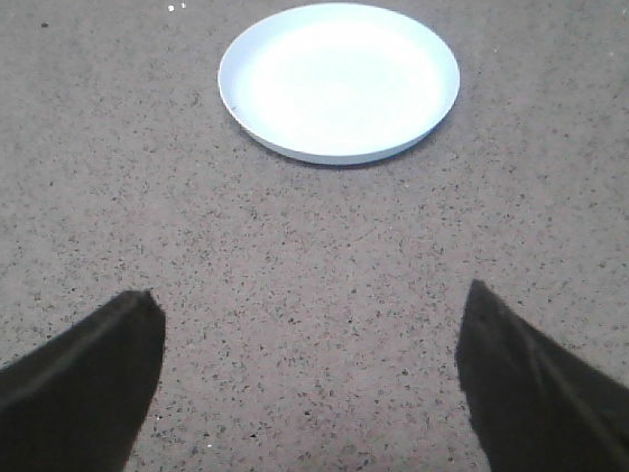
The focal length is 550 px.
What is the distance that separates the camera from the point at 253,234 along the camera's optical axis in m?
0.352

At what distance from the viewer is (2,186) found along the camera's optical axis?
1.246ft

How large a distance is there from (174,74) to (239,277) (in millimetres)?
208

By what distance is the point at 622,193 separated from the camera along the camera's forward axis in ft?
1.197

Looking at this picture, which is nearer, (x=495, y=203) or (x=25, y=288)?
(x=25, y=288)

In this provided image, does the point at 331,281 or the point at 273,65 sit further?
the point at 273,65

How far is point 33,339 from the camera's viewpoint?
1.029 feet

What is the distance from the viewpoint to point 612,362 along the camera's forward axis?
29.8 centimetres

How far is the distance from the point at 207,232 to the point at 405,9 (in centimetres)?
29.7

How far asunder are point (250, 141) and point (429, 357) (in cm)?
20.0

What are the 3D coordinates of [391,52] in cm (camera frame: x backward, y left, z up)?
(-45.7, -6.5, 15.5)

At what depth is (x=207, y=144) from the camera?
40.1 cm

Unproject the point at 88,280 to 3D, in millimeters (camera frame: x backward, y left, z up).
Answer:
(-334, 136, -27)

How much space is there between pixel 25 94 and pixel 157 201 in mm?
168

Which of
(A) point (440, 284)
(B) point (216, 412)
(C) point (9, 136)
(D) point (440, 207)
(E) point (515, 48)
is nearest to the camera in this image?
(B) point (216, 412)

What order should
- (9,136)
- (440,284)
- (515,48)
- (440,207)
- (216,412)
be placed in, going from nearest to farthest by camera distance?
1. (216,412)
2. (440,284)
3. (440,207)
4. (9,136)
5. (515,48)

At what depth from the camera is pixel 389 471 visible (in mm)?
269

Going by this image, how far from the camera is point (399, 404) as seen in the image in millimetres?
288

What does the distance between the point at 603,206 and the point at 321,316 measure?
19.9 centimetres

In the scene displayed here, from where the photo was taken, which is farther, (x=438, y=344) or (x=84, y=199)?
(x=84, y=199)

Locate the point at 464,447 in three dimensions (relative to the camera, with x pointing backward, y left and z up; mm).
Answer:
(-274, -73, -102)

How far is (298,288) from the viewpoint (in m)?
0.328

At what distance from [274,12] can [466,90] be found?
196 millimetres
